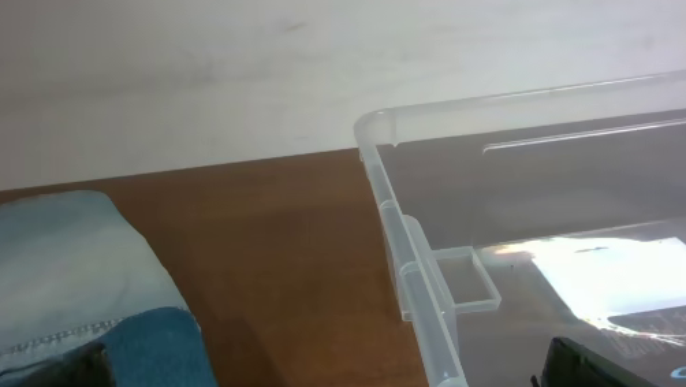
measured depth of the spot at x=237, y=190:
55.0 cm
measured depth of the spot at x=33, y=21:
53.7 cm
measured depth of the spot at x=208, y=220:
49.3 cm
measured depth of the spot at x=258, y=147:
62.6 cm
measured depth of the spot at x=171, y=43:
55.7 cm
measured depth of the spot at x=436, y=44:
57.2 cm
